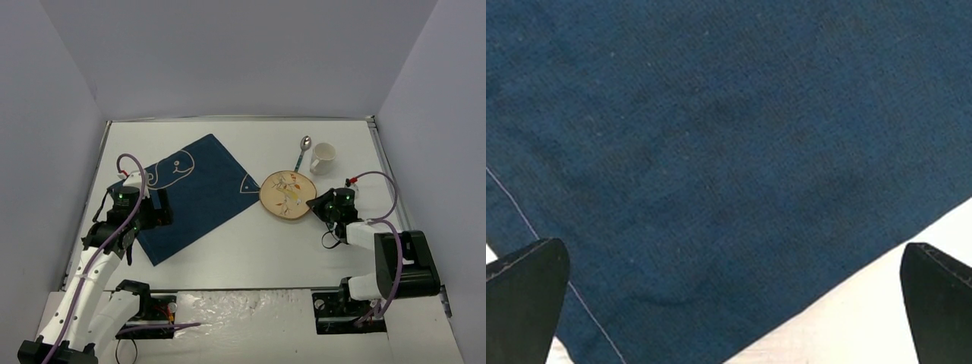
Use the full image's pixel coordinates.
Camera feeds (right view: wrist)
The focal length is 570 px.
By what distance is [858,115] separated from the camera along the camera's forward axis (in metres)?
0.288

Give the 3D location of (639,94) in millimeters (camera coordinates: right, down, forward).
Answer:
(-42, -42, 274)

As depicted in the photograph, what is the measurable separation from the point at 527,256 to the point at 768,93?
177 millimetres

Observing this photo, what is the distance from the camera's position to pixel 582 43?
0.885 ft

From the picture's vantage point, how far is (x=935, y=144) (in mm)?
295

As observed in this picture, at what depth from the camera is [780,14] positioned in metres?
0.280

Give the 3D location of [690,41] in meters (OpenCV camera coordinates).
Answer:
(-0.018, -0.068, 0.276)

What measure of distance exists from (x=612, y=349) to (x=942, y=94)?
0.214 m

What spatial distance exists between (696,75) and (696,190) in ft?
0.183

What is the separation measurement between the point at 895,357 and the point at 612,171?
0.592ft

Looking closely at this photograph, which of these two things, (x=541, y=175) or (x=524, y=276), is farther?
(x=541, y=175)

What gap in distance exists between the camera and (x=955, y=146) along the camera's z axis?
297mm

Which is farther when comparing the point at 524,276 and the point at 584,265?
the point at 584,265

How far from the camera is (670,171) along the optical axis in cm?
27.8

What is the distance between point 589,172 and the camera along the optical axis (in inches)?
10.74

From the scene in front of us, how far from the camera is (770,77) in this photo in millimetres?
282
